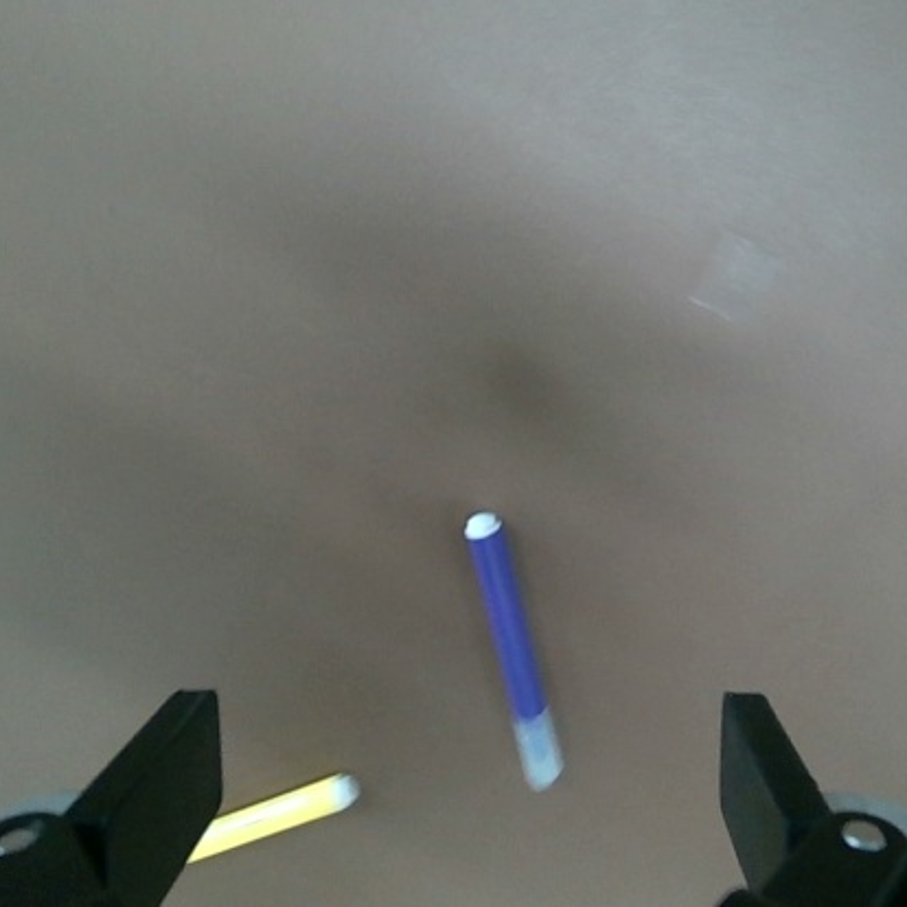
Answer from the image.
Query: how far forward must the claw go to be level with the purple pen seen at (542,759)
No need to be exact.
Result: Estimated 22 centimetres.
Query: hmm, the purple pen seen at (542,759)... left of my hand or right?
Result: Right, that's it.
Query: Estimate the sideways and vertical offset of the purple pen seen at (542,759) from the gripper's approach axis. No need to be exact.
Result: It's 2 centimetres to the right and 13 centimetres down.
